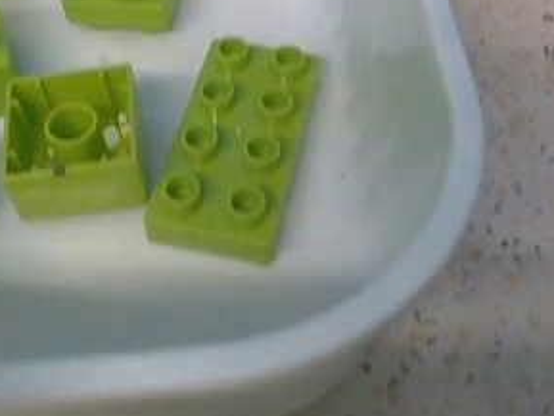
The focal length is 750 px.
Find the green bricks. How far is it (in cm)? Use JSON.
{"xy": [236, 142], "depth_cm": 19.3}
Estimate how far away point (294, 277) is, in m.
0.177
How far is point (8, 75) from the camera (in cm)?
20.0
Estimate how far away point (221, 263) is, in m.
0.181
